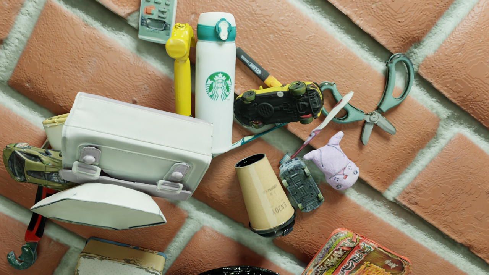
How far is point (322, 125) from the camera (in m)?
0.617
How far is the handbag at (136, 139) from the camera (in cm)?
52.6
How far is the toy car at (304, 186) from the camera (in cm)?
66.2
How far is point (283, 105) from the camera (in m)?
0.574
